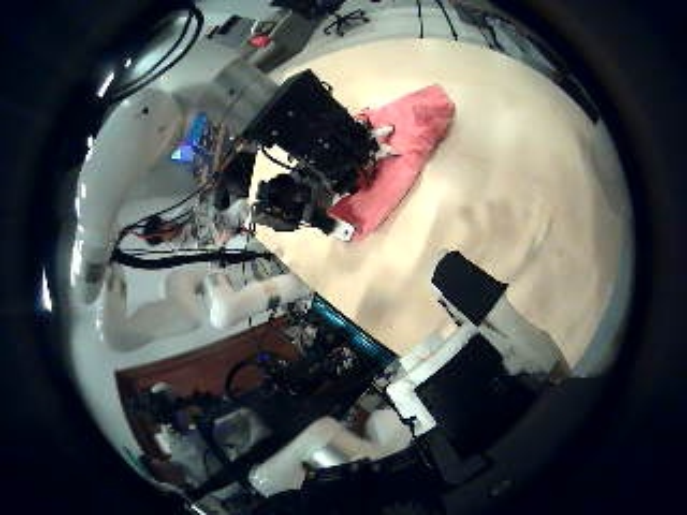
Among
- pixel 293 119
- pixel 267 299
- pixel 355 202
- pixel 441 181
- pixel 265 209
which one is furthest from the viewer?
pixel 267 299

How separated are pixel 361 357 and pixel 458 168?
1.759ft

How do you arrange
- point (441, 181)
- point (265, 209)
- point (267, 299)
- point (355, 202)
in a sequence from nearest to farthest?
point (265, 209), point (441, 181), point (355, 202), point (267, 299)

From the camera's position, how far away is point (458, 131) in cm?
19.4

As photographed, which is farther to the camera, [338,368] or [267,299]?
[338,368]

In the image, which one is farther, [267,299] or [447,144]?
[267,299]

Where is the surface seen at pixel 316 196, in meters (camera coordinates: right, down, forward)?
(-0.030, -0.081, 0.221)

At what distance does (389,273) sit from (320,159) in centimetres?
24.5

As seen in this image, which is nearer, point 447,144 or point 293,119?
point 293,119

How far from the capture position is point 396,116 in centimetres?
23.8

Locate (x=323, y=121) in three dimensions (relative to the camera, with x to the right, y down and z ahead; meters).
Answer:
(-0.016, -0.139, 0.140)

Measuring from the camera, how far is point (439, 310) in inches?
10.29

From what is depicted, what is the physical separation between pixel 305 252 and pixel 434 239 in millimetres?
338

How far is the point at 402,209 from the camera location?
11.25 inches

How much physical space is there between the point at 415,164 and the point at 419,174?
2.2 cm

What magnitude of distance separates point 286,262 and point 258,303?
0.18 meters

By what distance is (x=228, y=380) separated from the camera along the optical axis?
18.97 inches

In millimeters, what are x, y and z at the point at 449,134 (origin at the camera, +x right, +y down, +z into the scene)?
(197, -210, 204)

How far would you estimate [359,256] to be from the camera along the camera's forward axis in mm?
358

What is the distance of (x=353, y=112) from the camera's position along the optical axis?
0.30 m

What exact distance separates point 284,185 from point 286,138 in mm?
62

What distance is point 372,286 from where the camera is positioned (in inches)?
13.61

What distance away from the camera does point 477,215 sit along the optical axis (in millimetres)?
205
